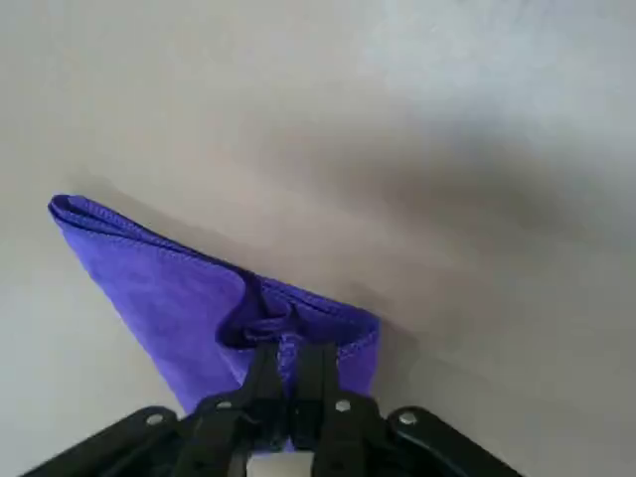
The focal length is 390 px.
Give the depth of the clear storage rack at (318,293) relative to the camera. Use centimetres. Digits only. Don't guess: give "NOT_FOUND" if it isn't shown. NOT_FOUND
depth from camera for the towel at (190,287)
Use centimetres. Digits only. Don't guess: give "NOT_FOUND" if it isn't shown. 22.8
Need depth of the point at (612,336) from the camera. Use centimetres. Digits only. 16.2
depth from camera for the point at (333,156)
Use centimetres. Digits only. 17.9
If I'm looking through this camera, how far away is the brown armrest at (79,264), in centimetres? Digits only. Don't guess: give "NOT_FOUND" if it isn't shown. NOT_FOUND
